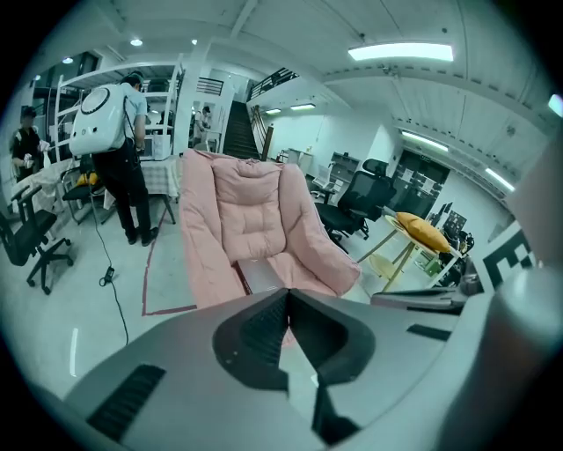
delta depth the spot at pixel (278, 106) vs the book at (259, 273)? Reply in plain English.
Looks like 148.8 inches.
The spot at pixel (377, 269) — depth? Reply in plain English.
About 43.3 inches from the camera.
Need the farther of the spot at pixel (382, 149) and the spot at pixel (164, 195) from the camera. Reply in plain English.
I'd go with the spot at pixel (382, 149).
The spot at pixel (300, 233) is how far from the camera? Reply in plain English.
Somewhere near 27.0 inches.
Guess how far the spot at pixel (169, 223) is from the lens. Reply in plain English.
Estimated at 48.7 inches.
Measure the straight-line distance from the spot at pixel (169, 223) to the book at (259, 273). Reply in plain English.
Roughly 54.9 inches.
camera to the spot at pixel (215, 121) distance pls
Reply in plain English.
128.2 inches from the camera.
